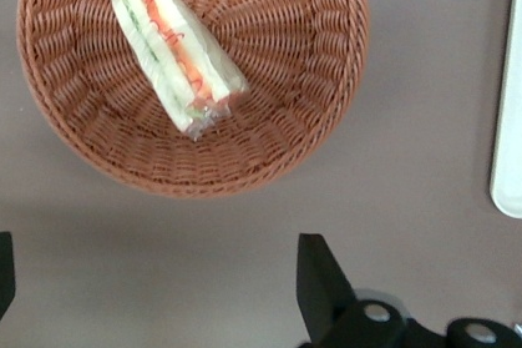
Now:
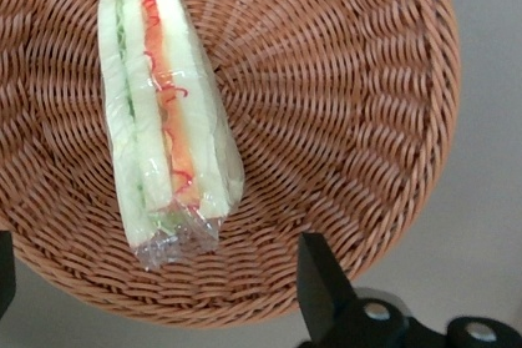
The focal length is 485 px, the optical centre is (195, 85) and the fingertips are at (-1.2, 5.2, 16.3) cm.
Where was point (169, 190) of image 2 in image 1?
[191, 91]
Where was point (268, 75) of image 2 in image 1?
[237, 6]
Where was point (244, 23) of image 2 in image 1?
out of view
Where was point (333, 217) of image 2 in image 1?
[317, 84]
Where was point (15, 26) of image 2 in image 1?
[65, 37]
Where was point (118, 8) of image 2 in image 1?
[125, 0]
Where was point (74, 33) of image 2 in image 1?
[103, 27]
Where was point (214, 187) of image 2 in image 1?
[216, 81]
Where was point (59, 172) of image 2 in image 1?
[127, 123]
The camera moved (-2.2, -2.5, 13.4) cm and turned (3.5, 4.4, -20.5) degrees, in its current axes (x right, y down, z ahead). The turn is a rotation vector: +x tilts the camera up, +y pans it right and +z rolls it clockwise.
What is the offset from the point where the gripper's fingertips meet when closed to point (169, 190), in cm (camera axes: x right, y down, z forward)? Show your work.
Same point in image 1: (191, 91)
Lens distortion: small
Without the rotation = (191, 91) rotated by (-3.5, -4.4, 20.5) degrees = (147, 112)
Shift in y = 112 - 190 = -78 px
Pixels from centre = 112 - 85 = 27 px
Depth = (focal length * move down - pixels from centre * move ahead) / shift = (485 * (-2.5) - 27 * 13.4) / (-78) = (-1212.5 - 361.8) / (-78) = -1574.3 / (-78) = 20.2 cm
Right of the camera = (x - centre x) * depth / focal length = (169 - 195) * 20.2 / 485 = -1.1 cm
Down from the camera = (y - centre y) * depth / focal length = (190 - 85) * 20.2 / 485 = 4.4 cm
From the fingertips = (right, down, depth) - fingertips = (-1.1, 4.4, 20.2) - (-1.2, 5.2, 16.3) = (0.1, -0.8, 3.9) cm
Between the fingers? no
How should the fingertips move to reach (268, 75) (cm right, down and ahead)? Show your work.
Same point in image 1: (237, 6)
Lens distortion: small
Without the rotation = (237, 6) rotated by (-3.5, -4.4, 20.5) degrees = (220, 49)
Shift in x = 220 - 268 = -48 px
Pixels from centre = 220 - 195 = 25 px
Depth = (focal length * move right - pixels from centre * move ahead) / shift = (485 * (-2.2) - 25 * 13.4) / (-48) = (-1067 - 335) / (-48) = -1402 / (-48) = 29.2 cm
Right of the camera = (x - centre x) * depth / focal length = (268 - 195) * 29.2 / 485 = 4.4 cm
Down from the camera = (y - centre y) * depth / focal length = (75 - 85) * 29.2 / 485 = -0.6 cm
From the fingertips = (right, down, depth) - fingertips = (4.4, -0.6, 29.2) - (-1.2, 5.2, 16.3) = (5.6, -5.8, 12.9) cm
Between the fingers? no
